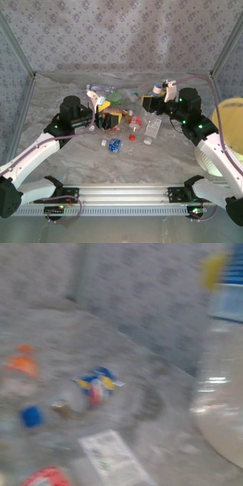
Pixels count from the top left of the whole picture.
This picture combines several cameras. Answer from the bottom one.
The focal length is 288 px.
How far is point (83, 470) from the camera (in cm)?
42.1
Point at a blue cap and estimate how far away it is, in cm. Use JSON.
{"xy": [30, 416], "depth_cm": 41.2}
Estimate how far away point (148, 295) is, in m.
0.759
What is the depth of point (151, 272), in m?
0.729
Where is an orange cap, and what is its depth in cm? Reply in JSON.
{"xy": [26, 348], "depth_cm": 54.1}
